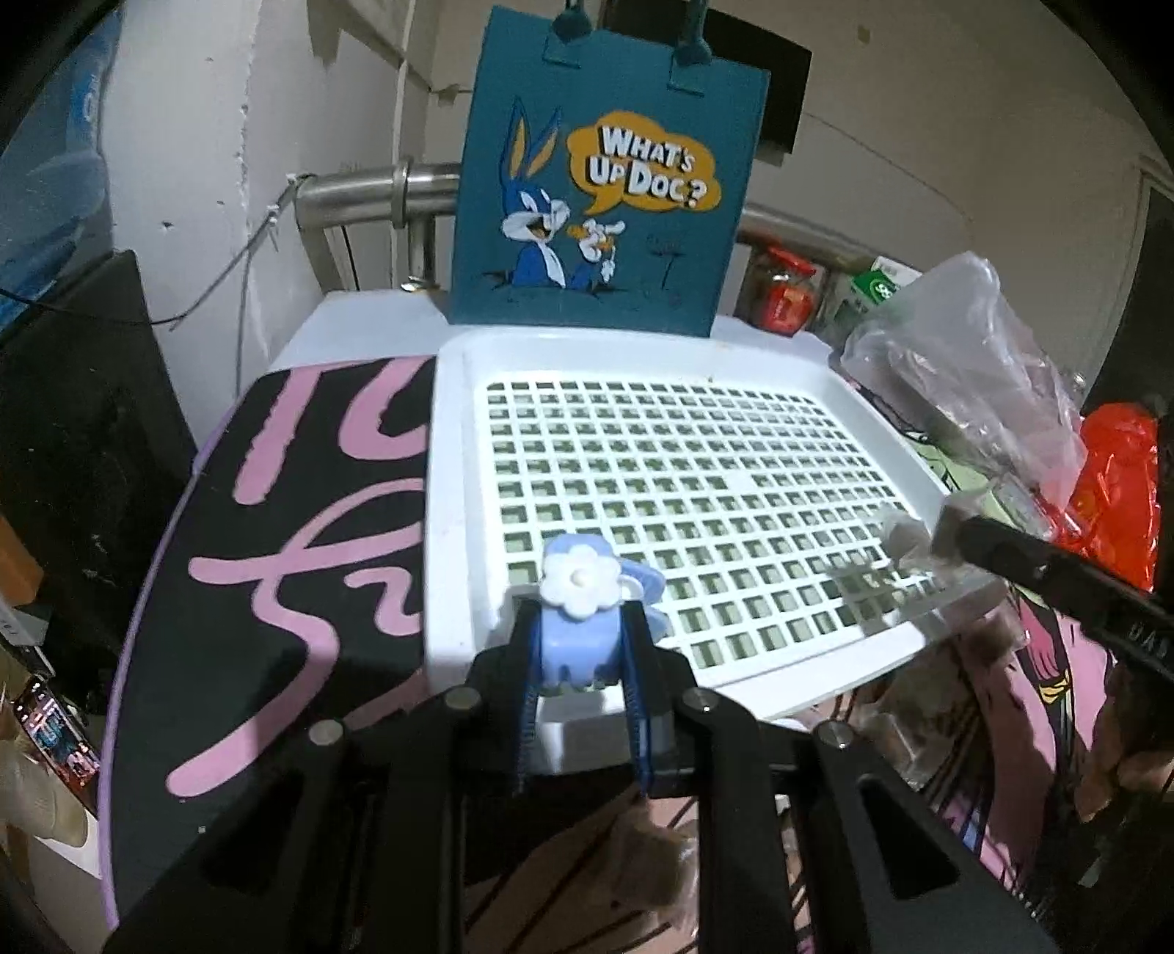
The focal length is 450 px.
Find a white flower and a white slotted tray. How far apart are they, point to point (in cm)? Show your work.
White flower: at (580, 581), depth ~ 11.3 cm
White slotted tray: at (731, 468), depth ~ 24.9 cm
Offset in the image plane ~ 9.4 cm
Depth offset = 24.9 - 11.3 = 13.6 cm
Total distance = sqrt(offset in the image plane**2 + depth offset**2) = sqrt(9.4**2 + 13.6**2) = 16.5 cm
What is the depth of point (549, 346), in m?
0.287
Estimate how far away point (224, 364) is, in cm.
30.5
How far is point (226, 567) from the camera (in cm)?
15.9
